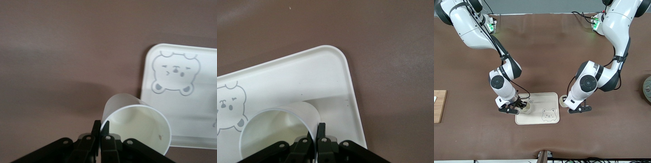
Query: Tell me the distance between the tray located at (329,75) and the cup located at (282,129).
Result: 10.0 centimetres or so.
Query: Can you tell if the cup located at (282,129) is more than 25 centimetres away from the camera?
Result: no
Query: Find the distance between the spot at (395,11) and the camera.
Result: It's 18.5 centimetres away.
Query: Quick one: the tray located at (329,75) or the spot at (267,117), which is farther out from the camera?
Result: The tray located at (329,75).
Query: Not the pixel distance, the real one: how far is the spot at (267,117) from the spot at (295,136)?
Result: About 6.4 centimetres, straight-line.
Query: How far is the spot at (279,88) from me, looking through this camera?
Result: 21.6 centimetres or so.
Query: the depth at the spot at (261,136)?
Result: Roughly 14.1 centimetres from the viewpoint.
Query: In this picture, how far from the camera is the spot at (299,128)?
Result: Roughly 19.6 centimetres from the viewpoint.
